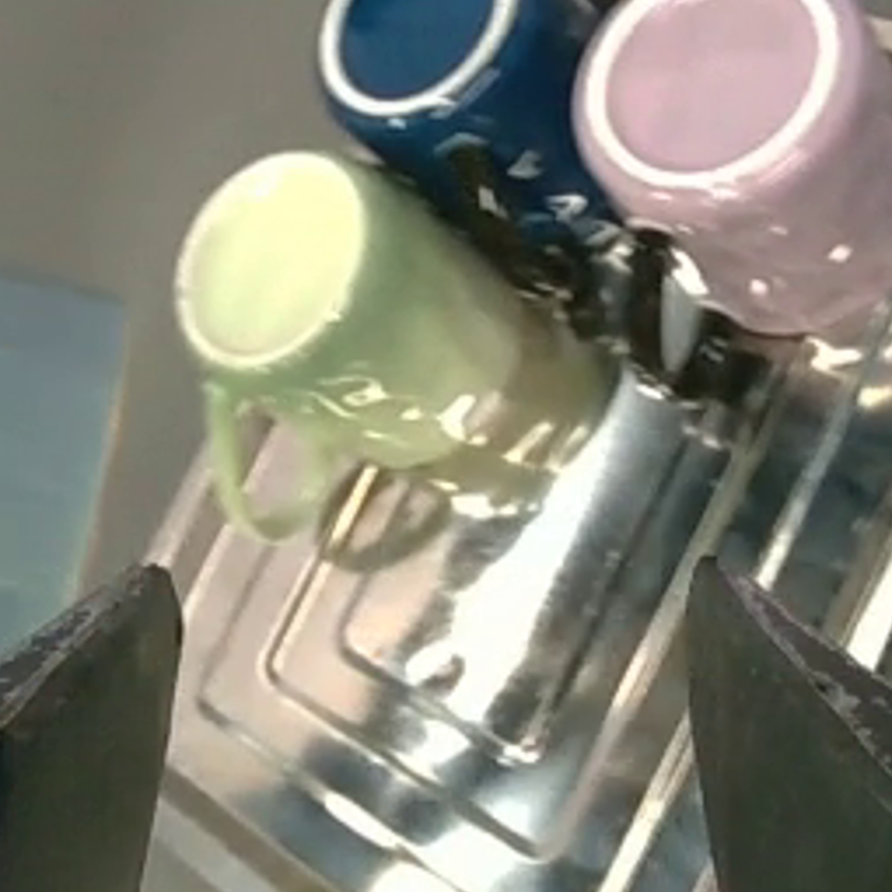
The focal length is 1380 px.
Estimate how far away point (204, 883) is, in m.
0.47
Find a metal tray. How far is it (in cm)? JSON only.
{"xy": [432, 746], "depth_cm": 44.8}
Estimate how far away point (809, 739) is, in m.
0.10
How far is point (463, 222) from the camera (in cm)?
44.2
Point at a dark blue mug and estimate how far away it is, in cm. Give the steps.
Position in the image: (452, 33)
Edges: (407, 176), (583, 0)
Apparent size = sqrt((583 - 407)^2 + (176 - 0)^2) = 249 px
Actual size ≈ 8.0 cm
Distance = focal length * actual size / apparent size = 1380 * 8.0 / 249 = 44.3 cm
